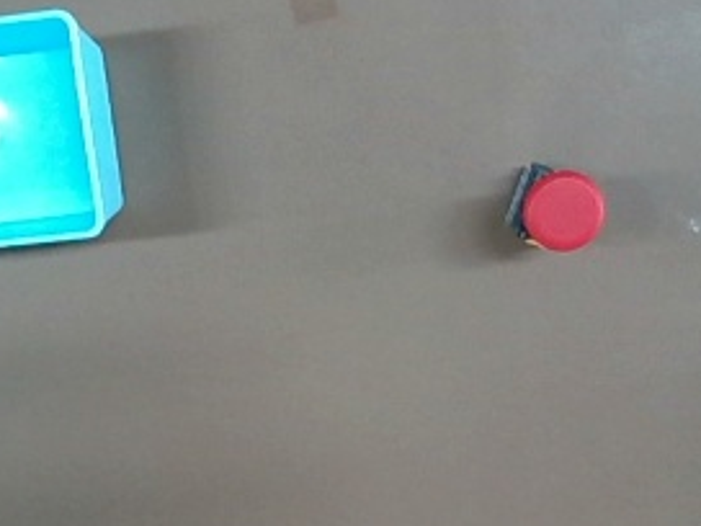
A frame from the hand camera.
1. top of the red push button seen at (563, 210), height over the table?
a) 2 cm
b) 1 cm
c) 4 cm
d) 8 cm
d)
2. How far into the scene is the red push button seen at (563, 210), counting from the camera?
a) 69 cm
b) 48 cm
b)
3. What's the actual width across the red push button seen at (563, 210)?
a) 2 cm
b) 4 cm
b)
